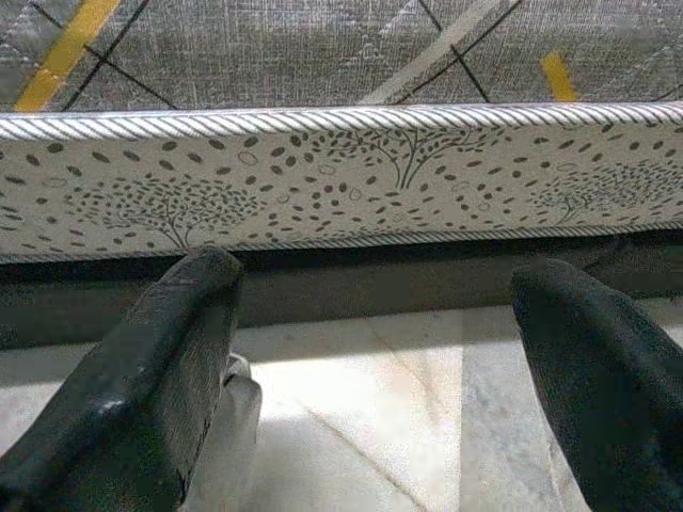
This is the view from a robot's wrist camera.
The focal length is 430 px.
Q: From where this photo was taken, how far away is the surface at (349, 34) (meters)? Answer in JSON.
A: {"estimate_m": 0.179}
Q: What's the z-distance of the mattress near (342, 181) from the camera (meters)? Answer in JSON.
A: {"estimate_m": 0.244}
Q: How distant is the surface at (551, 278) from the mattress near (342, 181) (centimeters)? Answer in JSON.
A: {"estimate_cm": 17.0}
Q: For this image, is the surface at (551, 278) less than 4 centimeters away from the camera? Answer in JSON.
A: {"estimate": false}
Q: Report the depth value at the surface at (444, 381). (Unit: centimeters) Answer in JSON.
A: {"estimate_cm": 52.2}
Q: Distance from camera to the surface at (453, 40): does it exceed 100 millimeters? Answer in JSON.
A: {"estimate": true}
